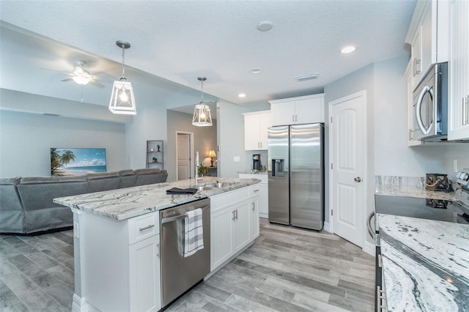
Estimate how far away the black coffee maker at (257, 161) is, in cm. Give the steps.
Opposite edges: (257, 153), (257, 170)
True span ≈ 38.6 cm
Span in the image = 170 - 153 = 17 px
Focal length ≈ 210 px
Distance = focal length × true span / span in the image = 210 × 38.6 / 17 = 476.8 cm
